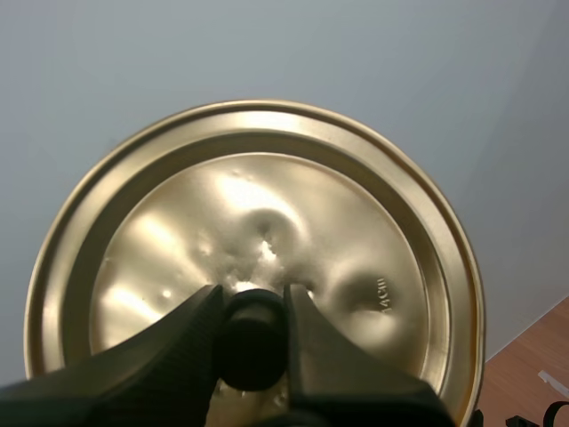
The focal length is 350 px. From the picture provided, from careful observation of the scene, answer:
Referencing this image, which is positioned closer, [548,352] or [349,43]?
[349,43]

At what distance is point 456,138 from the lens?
39.0 cm

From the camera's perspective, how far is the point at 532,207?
1.569 ft

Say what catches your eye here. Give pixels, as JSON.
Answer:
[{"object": "lid", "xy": [356, 230]}]

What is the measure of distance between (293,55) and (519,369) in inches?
22.52

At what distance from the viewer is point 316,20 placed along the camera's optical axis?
0.303 metres

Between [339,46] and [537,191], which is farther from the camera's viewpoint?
[537,191]

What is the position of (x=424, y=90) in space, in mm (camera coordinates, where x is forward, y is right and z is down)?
(356, 139, -125)

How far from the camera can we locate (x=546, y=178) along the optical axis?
18.41 inches

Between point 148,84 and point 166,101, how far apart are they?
0.019m

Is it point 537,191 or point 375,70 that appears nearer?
point 375,70

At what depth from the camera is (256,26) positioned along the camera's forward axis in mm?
291

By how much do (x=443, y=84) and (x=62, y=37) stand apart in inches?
13.68

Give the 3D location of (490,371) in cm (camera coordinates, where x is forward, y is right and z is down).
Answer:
(55.3, 32.3, 25.9)

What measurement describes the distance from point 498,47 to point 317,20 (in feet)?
0.701

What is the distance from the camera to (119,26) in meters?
0.264

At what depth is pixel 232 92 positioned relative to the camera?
0.981ft

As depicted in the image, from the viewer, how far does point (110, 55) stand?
26.8cm
